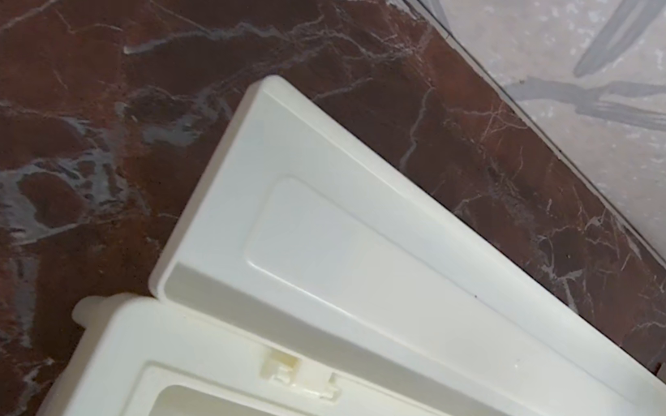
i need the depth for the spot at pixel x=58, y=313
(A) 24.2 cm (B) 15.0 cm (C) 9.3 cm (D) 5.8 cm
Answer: (A) 24.2 cm
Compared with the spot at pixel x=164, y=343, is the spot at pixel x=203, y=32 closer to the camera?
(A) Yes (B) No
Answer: (B) No
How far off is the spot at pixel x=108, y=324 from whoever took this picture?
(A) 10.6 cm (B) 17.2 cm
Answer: (B) 17.2 cm
